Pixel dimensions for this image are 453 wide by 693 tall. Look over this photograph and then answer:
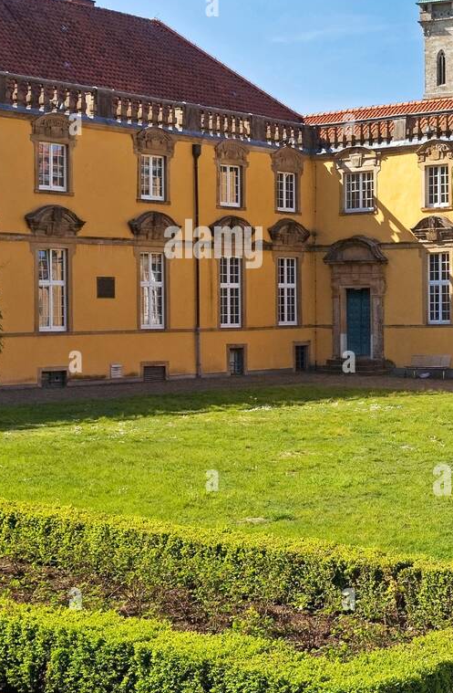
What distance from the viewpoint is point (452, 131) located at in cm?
3594

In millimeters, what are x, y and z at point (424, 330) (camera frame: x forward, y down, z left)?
(36927, -489, -5839)

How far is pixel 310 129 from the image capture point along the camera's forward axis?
1539 inches

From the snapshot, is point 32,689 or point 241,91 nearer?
point 32,689

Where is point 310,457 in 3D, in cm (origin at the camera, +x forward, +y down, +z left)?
(1780, 157, -119)

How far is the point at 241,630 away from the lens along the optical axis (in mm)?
8841

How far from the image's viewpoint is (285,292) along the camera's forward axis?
38.7 m

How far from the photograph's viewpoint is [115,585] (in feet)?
33.8

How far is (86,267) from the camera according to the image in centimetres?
3259

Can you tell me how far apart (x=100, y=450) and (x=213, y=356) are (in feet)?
59.3

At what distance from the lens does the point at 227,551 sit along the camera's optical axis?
10.4m

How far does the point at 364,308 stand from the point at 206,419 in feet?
52.9

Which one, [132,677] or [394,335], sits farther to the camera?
[394,335]

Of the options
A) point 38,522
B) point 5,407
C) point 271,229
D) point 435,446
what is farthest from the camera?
point 271,229

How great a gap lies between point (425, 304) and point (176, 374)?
7735 millimetres

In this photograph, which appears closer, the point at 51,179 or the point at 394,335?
the point at 51,179

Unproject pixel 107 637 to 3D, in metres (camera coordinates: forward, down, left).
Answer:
(7.77, 1.79, 0.74)

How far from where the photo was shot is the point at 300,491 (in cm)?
1492

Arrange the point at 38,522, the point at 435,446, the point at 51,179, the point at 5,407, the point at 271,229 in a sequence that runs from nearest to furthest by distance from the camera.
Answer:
1. the point at 38,522
2. the point at 435,446
3. the point at 5,407
4. the point at 51,179
5. the point at 271,229

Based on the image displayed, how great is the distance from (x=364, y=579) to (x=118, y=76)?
27956 millimetres

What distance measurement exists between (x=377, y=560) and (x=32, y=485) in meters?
6.20

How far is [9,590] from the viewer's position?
1025 cm

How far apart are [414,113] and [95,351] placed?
12.5 meters
